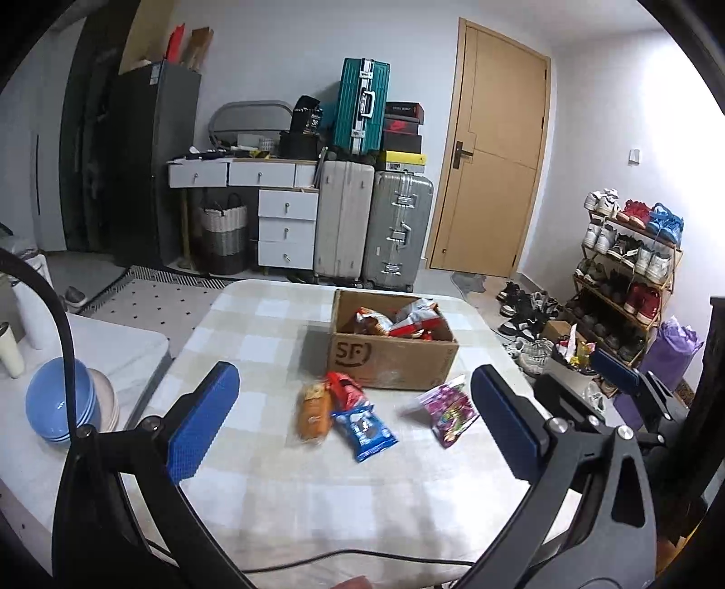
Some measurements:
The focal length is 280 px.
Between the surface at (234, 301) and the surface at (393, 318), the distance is 38 centimeters.
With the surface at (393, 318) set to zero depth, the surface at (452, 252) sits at 181 centimeters.
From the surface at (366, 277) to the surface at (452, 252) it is 95 centimeters.
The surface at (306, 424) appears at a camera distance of 36 centimeters.
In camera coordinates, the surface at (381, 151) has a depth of 166 centimeters.
